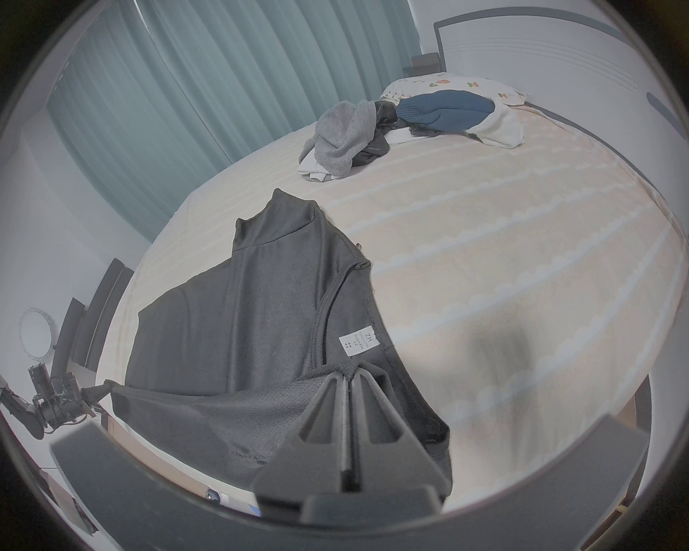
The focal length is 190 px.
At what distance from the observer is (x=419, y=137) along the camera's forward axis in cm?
36.6

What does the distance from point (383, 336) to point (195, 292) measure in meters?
0.339

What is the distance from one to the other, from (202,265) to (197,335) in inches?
7.20

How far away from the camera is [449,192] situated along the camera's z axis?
0.236m

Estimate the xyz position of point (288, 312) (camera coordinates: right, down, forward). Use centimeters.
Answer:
(-6.2, 4.1, 20.2)

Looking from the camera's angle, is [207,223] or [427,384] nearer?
[427,384]

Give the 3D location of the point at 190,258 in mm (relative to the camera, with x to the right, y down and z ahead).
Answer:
(-394, -44, 394)

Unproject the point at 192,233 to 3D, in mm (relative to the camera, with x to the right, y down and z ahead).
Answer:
(-498, -138, 500)

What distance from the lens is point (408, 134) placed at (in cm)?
37.2

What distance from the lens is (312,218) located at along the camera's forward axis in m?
0.277

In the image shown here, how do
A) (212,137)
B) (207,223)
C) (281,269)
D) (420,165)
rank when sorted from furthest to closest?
(212,137) → (207,223) → (420,165) → (281,269)

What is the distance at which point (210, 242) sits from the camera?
0.393 metres

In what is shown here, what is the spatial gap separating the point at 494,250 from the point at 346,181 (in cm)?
27.8

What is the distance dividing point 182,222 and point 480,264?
103.9 cm

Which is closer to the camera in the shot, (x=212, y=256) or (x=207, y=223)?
(x=212, y=256)

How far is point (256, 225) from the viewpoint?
1.072 ft

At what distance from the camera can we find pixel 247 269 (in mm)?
266

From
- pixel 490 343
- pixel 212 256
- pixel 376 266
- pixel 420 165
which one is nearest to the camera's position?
pixel 490 343

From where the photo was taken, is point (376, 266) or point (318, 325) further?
point (376, 266)

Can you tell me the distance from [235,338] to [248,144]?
159.8cm

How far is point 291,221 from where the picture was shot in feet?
0.952

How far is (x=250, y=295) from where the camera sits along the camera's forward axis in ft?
0.773

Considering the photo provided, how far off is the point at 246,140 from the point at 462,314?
1710 millimetres
